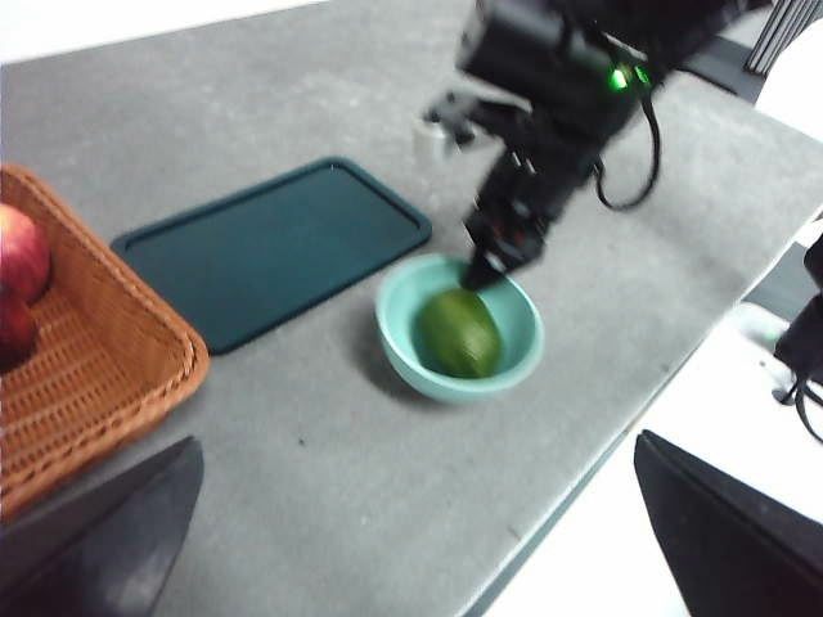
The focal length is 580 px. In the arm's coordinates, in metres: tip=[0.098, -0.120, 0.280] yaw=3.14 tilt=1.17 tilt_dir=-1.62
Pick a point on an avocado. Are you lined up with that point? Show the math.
Avocado: pixel (461, 332)
Where the gripper would land if lowered vertically: below the image
Gap right in the image ≈ 0.054 m
Gap up in the image ≈ 0.242 m
Image right, in the arm's axes = (cos(yaw), sin(yaw)) = (cos(3.14), sin(3.14)) = (-1.000, 0.002)
Image up, in the arm's axes = (-sin(yaw), cos(yaw)) = (-0.002, -1.000)
Move = gap right × image right + gap up × image up = 0.054 × (-1.000, 0.002) + 0.242 × (-0.002, -1.000) = (-0.054, -0.242) m
Target = tip + move = (0.098, -0.120) + (-0.054, -0.242) = (0.044, -0.362) m
Distance to move = √((-0.054)² + (-0.242)²) = 0.248 m
Lined up (within 0.02 m)? 0.248 ≥ 0.02, so no
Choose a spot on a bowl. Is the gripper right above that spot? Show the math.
Bowl: pixel (515, 373)
Where the gripper would land if lowered vertically: below the image
Gap right in the image ≈ 0.093 m
Gap up in the image ≈ 0.208 m
Image right, in the arm's axes = (cos(yaw), sin(yaw)) = (cos(3.14), sin(3.14)) = (-1.000, 0.002)
Image up, in the arm's axes = (-sin(yaw), cos(yaw)) = (-0.002, -1.000)
Move = gap right × image right + gap up × image up = 0.093 × (-1.000, 0.002) + 0.208 × (-0.002, -1.000) = (-0.093, -0.208) m
Target = tip + move = (0.098, -0.120) + (-0.093, -0.208) = (0.005, -0.328) m
Distance to move = √((-0.093)² + (-0.208)²) = 0.228 m
Lined up (within 0.02 m)? 0.228 ≥ 0.02, so no
